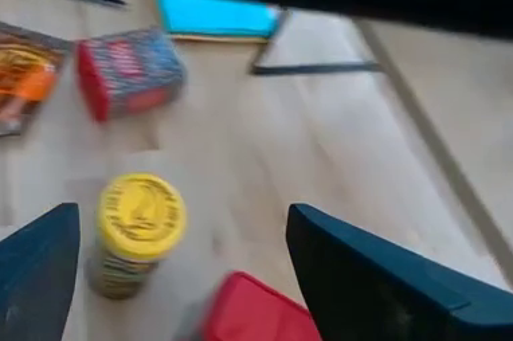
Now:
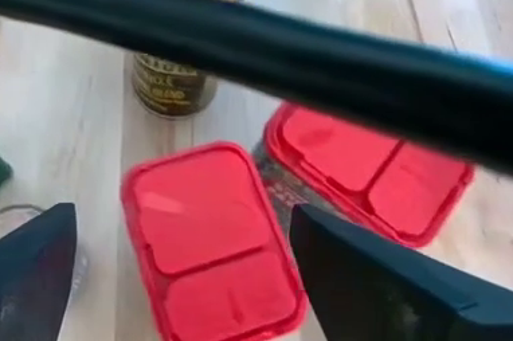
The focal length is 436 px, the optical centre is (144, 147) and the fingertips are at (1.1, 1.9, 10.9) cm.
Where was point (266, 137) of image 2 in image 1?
[203, 335]
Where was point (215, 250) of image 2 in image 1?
out of view
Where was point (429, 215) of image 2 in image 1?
out of view
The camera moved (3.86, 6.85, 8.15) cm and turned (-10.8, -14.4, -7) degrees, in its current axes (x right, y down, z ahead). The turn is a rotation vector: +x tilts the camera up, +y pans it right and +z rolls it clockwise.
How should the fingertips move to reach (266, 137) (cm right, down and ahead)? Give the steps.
Same point in image 1: (203, 335)
Lens distortion: small
Without the rotation = (203, 335) rotated by (10.8, 14.4, 7) degrees = (294, 264)
Shift in y = 264 - 137 = 127 px
Pixels from centre = 264 - 147 = 117 px
Depth = (focal length * move down - pixels from centre * move ahead) / shift = (436 * 6.85 - 117 * 8.15) / 127 = (2986.6 - 953.55) / 127 = 2033.05 / 127 = 16.0 cm
Right of the camera = (x - centre x) * depth / focal length = (266 - 144) * 16.0 / 436 = 4.5 cm
Down from the camera = (y - centre y) * depth / focal length = (137 - 147) * 16.0 / 436 = -0.4 cm
Offset = (right, down, depth) - fingertips = (4.5, -0.4, 16.0) - (1.1, 1.9, 10.9) = (3.4, -2.3, 5.1) cm
Is that point where the fingertips would close? no
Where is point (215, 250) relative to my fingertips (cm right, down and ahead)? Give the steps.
Same point in image 1: out of view, so can't triangulate
Depth ~ 13.8 cm
Right of the camera = (x - centre x) * depth / focal length = (215 - 144) * 13.8 / 436 = 2.2 cm
Down from the camera = (y - centre y) * depth / focal length = (250 - 147) * 13.8 / 436 = 3.3 cm
Offset = (right, down, depth) - fingertips = (2.2, 3.3, 13.8) - (1.1, 1.9, 10.9) = (1.1, 1.4, 2.9) cm
Is that point where the fingertips would close? no
